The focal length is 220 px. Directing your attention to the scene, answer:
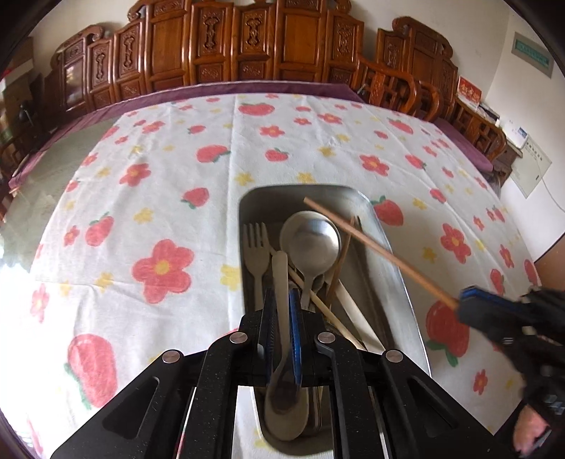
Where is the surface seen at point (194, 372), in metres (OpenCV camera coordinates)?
(-0.033, 0.052, 0.063)

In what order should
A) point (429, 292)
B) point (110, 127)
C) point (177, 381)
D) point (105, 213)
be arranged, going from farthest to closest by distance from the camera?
1. point (110, 127)
2. point (105, 213)
3. point (429, 292)
4. point (177, 381)

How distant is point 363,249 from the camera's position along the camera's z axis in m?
0.209

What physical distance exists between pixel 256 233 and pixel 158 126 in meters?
0.370

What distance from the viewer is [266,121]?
390mm

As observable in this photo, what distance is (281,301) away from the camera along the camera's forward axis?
0.416 feet

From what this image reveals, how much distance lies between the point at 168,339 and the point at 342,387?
0.163m

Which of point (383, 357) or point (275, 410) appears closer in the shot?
point (383, 357)

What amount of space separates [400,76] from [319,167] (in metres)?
0.726

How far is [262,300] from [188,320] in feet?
0.228

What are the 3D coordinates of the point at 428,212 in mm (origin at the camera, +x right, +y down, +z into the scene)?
(224, -29, 282)

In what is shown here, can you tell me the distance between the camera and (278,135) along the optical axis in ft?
1.174

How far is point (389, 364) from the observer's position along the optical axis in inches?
2.29

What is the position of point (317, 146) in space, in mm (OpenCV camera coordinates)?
(58, -140, 347)

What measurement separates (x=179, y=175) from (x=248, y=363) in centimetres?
27.8

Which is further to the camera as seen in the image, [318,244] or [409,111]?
[409,111]

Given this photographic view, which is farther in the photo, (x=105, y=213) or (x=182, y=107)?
(x=182, y=107)

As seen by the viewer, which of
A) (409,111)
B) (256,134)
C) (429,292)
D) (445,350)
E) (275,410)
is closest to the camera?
(275,410)

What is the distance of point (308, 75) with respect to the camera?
968mm

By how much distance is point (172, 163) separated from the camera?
29.4 cm

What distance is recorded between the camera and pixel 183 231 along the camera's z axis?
0.222 m

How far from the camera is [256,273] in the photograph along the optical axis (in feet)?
0.646

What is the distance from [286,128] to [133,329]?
1.264ft
